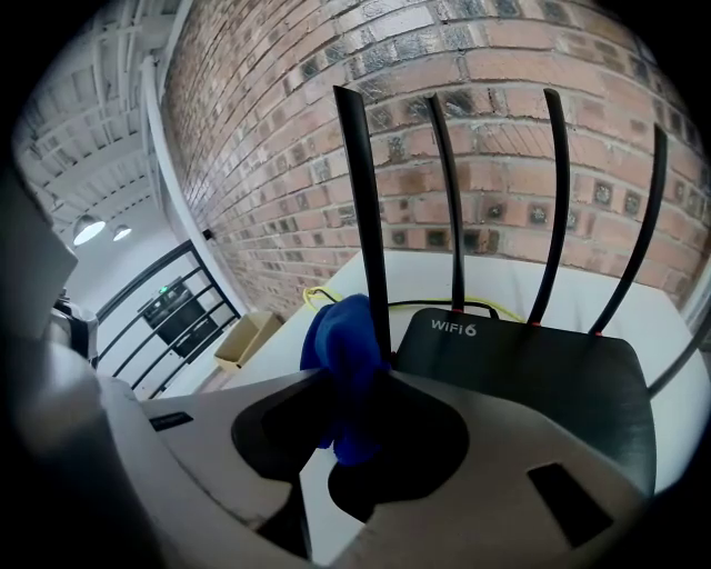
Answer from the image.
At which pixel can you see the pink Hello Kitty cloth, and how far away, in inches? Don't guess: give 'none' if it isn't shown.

none

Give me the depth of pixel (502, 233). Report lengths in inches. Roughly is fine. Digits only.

10

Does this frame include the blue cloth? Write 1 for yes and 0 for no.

1

